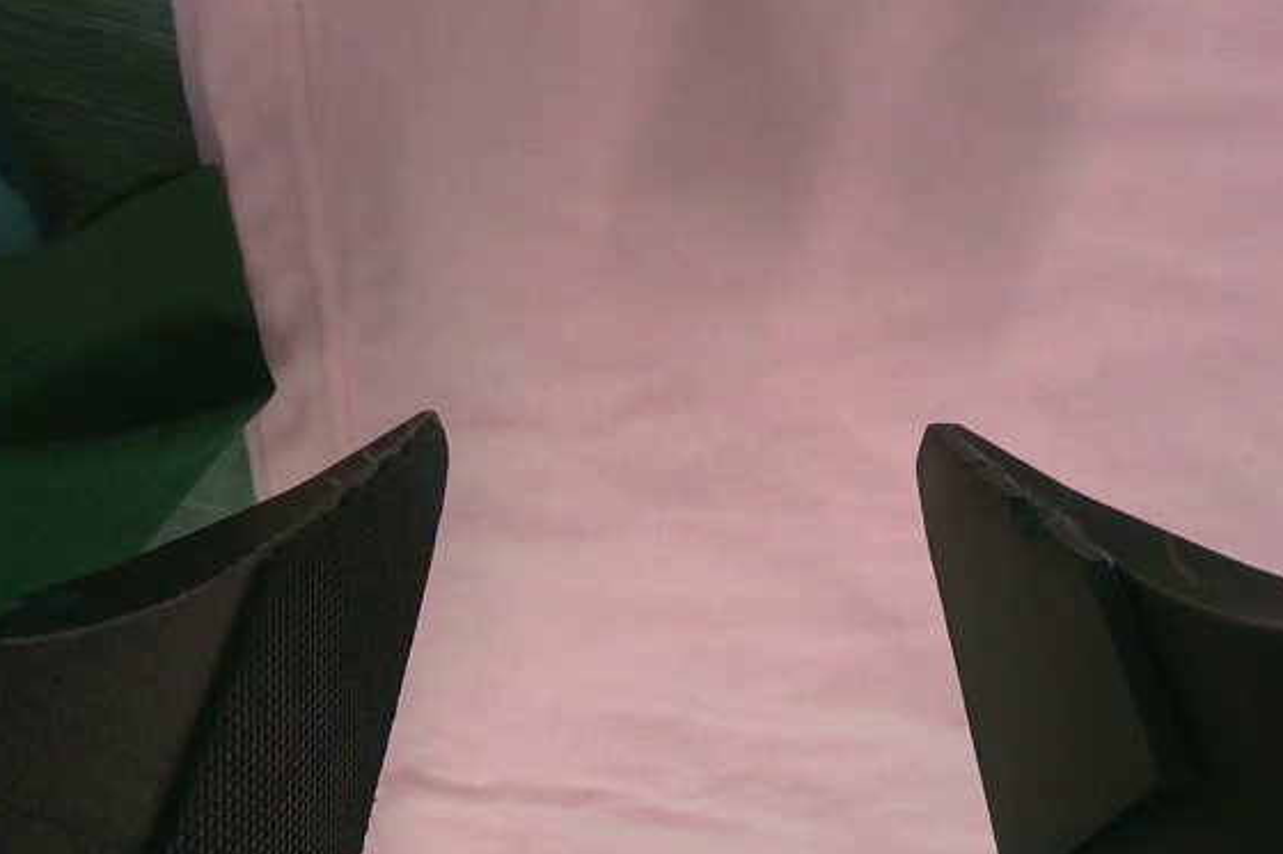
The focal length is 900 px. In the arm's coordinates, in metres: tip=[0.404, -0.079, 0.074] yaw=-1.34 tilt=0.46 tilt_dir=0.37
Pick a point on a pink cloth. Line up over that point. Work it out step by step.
Pink cloth: pixel (704, 133)
Where the gripper would land: (708, 304)
Gap right in the image: about -0.001 m
Gap up in the image: about 0.038 m
Image right, in the arm's axes = (cos(yaw), sin(yaw)) = (cos(-1.34), sin(-1.34)) = (0.229, -0.973)
Image up, in the arm's axes = (-sin(yaw), cos(yaw)) = (0.973, 0.229)
Move = gap right * image right + gap up * image up = -0.001 * (0.229, -0.973) + 0.038 * (0.973, 0.229) = (0.037, 0.010) m
New position = tip + move = (0.404, -0.079) + (0.037, 0.010) = (0.441, -0.069) m
Length of the move = sqrt(0.037^2 + 0.010^2) = 0.038 m
Lined up before the move (within 0.02 m)? 0.038 >= 0.02, so no
